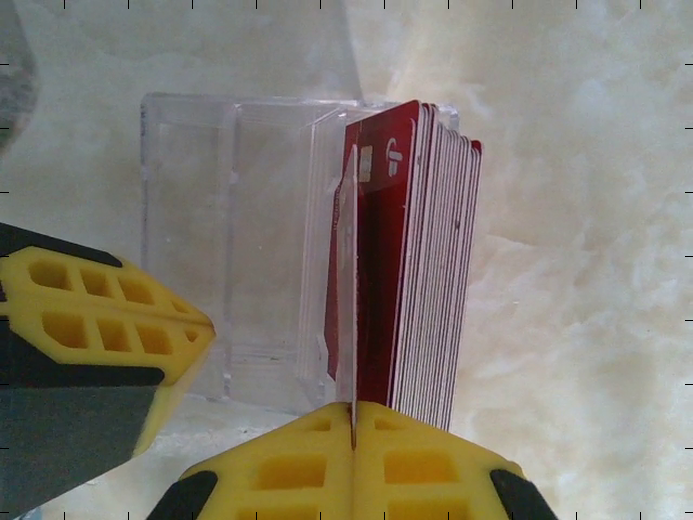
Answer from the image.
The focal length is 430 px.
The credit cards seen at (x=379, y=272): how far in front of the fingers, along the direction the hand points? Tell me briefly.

About 3.7 cm, forward only.

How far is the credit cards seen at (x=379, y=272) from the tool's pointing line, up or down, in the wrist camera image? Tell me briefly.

Shift 1.9 cm up to line up.

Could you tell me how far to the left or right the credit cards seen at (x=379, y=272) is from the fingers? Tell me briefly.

Roughly 0.9 cm to the right for the credit cards seen at (x=379, y=272).

